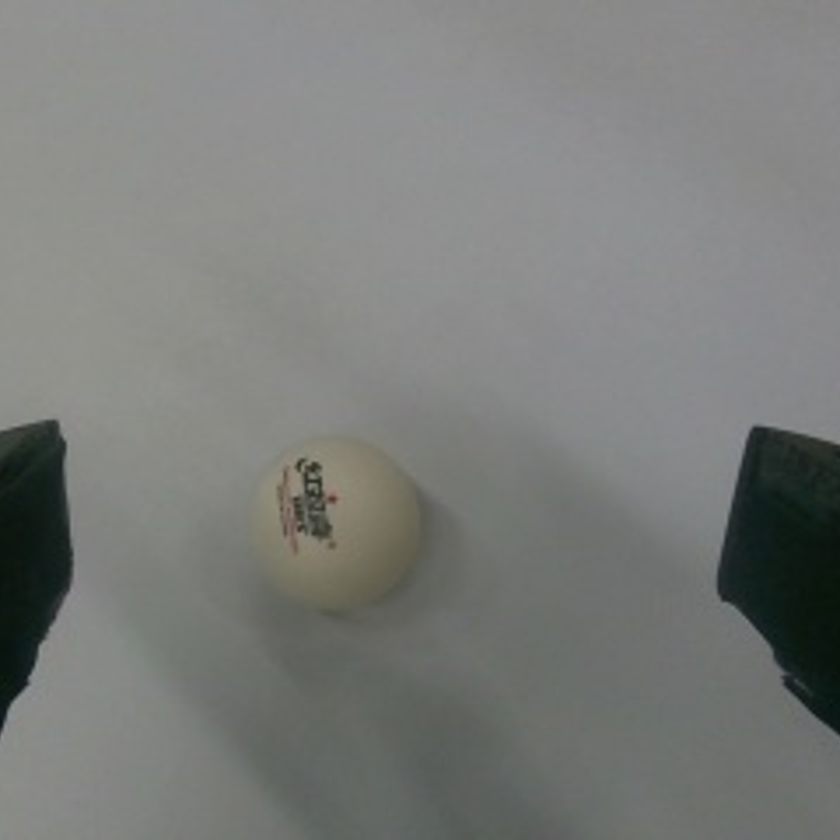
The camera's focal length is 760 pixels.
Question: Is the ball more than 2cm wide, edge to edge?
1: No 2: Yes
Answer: 2

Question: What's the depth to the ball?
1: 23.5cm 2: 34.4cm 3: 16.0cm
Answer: 3

